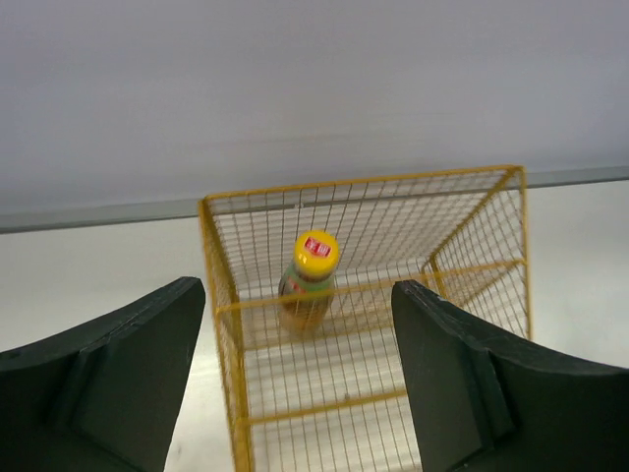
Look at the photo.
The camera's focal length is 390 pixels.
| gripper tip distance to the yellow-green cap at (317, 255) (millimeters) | 123 |
